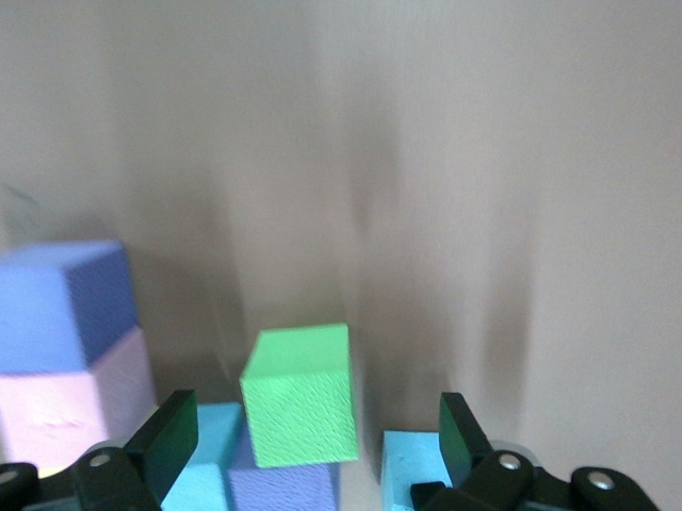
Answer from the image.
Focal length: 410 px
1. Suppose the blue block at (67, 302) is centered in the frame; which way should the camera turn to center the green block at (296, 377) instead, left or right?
Right
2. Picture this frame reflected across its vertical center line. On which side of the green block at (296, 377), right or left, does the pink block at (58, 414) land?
Right
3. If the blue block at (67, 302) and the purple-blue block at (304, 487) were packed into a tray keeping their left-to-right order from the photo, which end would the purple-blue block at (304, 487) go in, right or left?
Right
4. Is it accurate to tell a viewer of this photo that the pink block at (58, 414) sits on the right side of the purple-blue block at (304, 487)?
No
